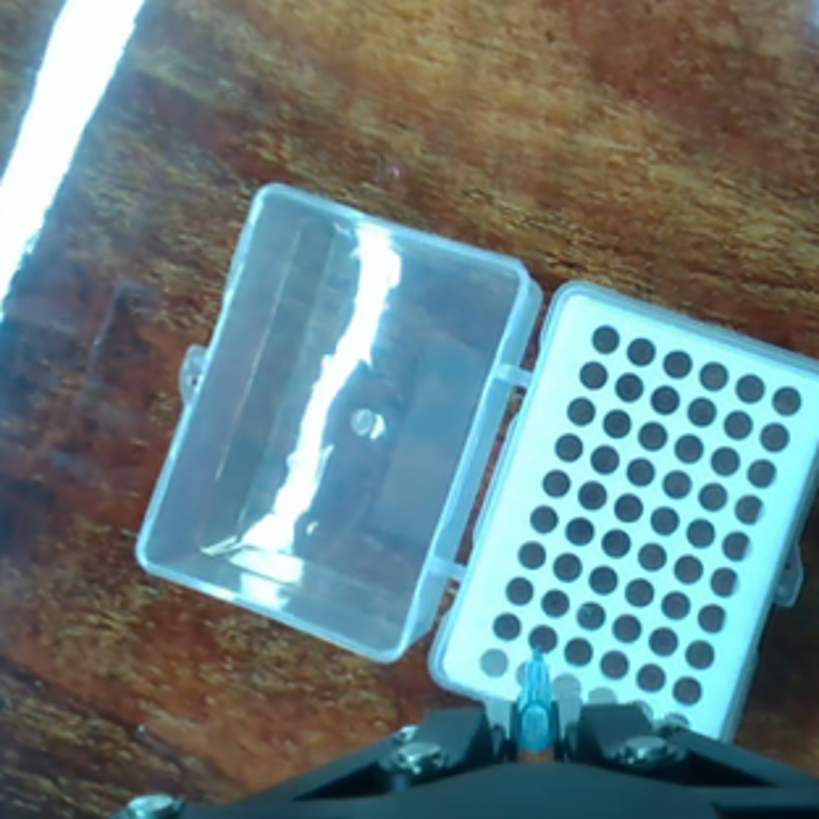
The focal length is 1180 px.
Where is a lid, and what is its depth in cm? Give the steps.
Position in the image: (350, 392)
Opposite edges: (273, 616), (403, 230)
Size in pixels = √((403 − 273)² + (616 − 230)²) = 407 px
Actual size ≈ 12.7 cm
Depth = focal length × actual size / size in pixels = 1180 × 12.7 / 407 = 36.8 cm
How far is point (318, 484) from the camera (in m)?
0.382
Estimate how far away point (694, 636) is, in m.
0.324
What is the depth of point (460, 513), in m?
0.348
